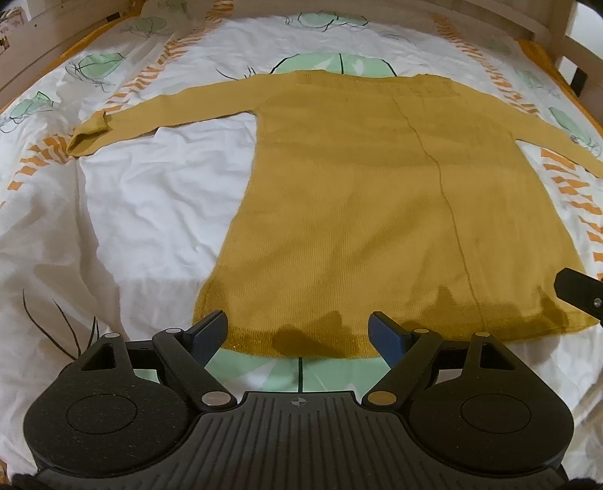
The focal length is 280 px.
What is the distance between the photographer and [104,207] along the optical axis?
10.25 inches

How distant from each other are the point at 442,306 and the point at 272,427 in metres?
0.180

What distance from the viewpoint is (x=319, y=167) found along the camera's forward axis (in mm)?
280

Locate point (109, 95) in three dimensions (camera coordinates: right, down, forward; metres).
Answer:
(-0.420, -0.348, 0.445)

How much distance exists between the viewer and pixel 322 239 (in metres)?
0.233

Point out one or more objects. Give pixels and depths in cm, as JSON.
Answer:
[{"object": "mustard-yellow knitted sweater", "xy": [362, 211], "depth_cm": 24.8}]

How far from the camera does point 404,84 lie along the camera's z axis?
39.7 centimetres

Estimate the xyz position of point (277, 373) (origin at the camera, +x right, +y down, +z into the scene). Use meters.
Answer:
(-0.014, 0.083, 0.178)

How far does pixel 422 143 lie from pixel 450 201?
0.316 feet

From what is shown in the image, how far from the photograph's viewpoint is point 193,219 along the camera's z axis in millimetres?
250

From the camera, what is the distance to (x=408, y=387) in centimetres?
6.5

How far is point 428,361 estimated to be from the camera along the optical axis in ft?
0.249

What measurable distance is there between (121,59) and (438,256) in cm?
86.3

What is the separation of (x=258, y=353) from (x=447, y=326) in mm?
139

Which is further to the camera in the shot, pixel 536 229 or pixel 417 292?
pixel 536 229

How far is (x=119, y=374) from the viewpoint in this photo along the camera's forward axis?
6.2cm

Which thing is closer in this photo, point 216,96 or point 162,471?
point 162,471

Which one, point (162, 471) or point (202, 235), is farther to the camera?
point (202, 235)
